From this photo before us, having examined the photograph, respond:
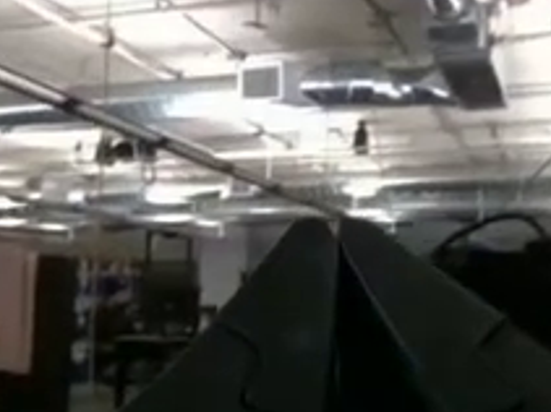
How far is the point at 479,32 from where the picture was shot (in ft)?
14.045

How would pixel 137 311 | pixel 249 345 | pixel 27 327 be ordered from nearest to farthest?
pixel 249 345
pixel 27 327
pixel 137 311

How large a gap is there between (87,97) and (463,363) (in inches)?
211.40

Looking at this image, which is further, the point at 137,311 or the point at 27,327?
the point at 137,311

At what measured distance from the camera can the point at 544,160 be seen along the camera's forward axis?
5.306m

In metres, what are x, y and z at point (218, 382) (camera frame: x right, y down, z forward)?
(-0.004, 0.013, 0.066)

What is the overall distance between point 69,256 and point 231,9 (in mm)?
1873

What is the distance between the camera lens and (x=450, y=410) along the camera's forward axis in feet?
0.209

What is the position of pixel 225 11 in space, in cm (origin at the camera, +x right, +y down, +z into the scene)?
(-27.3, -106.3, 454.2)

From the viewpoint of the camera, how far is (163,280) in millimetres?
5429

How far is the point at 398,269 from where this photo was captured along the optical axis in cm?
8.8

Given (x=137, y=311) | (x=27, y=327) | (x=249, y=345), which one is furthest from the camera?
(x=137, y=311)

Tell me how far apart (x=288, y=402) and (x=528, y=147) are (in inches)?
216.55

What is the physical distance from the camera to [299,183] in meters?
5.566

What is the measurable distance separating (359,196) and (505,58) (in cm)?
133.2

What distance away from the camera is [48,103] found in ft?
16.499

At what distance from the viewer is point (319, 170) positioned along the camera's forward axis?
5551 mm

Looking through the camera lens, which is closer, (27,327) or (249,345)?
(249,345)

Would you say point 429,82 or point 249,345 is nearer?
point 249,345

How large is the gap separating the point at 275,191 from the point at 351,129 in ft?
2.084

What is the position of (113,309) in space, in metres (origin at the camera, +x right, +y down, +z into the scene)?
(-1.021, 0.638, 5.407)

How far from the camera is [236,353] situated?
7.1cm
